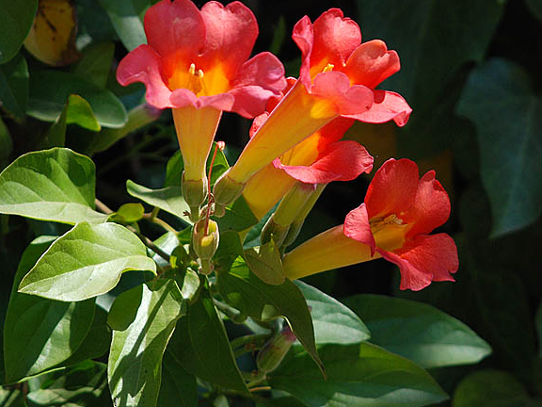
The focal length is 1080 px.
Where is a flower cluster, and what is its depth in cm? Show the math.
Position in the image: (292, 137)
Edges: (145, 15), (453, 272)
Span in the image = sqrt((453 - 145)**2 + (272 - 15)**2) = 401 px
Physical span ~ 11.9 cm
Distance = focal length * physical span / span in the image = 1080 * 11.9 / 401 = 32.0 cm
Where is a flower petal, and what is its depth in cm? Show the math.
Position in the image: (332, 164)
Edges: (276, 167), (372, 156)
Span in the image = sqrt((372 - 276)**2 + (167 - 156)**2) = 97 px
Physical span ~ 2.8 cm
Distance = focal length * physical span / span in the image = 1080 * 2.8 / 97 = 31.2 cm
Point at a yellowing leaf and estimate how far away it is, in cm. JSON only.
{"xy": [54, 31], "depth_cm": 40.6}
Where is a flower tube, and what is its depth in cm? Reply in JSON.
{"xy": [201, 74], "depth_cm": 32.2}
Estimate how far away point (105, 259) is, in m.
0.315
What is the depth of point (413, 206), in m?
0.332
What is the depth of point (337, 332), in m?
0.368
